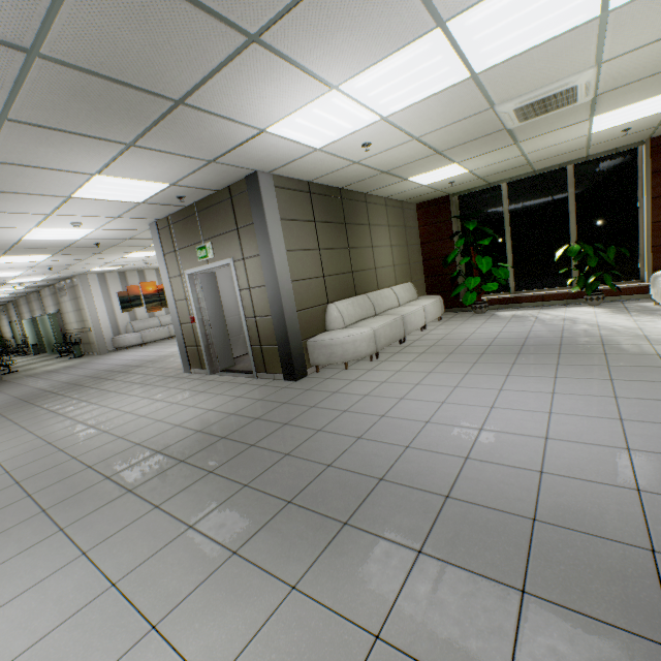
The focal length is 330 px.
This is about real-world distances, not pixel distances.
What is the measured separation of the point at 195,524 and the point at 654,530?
9.06ft

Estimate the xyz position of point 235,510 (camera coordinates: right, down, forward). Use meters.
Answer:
(-0.70, 1.33, 2.44)

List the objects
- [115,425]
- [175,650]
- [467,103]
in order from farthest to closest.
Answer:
[115,425]
[467,103]
[175,650]

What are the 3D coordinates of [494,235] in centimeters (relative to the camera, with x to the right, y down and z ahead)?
(443, -256, 894)

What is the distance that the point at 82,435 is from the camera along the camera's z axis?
15.0 ft

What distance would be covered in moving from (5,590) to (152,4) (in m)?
3.65

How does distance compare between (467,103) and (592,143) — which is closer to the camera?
(467,103)

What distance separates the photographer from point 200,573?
193 cm

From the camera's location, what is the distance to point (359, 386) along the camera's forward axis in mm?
4664

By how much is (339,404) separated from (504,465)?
207 cm

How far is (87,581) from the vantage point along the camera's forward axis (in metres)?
2.01

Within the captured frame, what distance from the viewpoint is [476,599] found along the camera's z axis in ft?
5.03

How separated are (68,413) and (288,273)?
14.9 ft

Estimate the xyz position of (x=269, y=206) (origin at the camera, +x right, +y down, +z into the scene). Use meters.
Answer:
(-0.94, -1.90, 5.05)

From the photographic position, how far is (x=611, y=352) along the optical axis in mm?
4375

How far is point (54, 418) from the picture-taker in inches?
219

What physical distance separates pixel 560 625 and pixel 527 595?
15 centimetres

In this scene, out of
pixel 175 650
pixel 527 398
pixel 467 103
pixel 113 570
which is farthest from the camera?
pixel 467 103

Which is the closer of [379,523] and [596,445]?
[379,523]

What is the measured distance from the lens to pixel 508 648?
4.35 ft

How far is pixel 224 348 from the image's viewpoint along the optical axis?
7.12 meters

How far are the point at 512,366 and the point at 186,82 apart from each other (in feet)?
15.6
